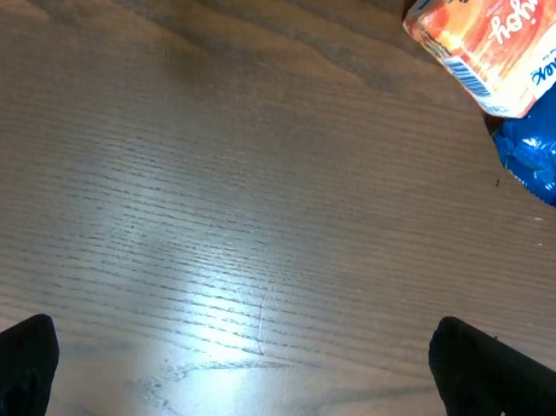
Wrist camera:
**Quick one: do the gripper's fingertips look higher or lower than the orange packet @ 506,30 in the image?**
Lower.

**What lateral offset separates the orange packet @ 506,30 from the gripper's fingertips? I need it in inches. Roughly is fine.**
5 inches right.

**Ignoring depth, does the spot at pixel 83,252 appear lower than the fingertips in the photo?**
No.

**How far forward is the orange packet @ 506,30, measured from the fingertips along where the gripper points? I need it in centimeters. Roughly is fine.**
About 12 centimeters.

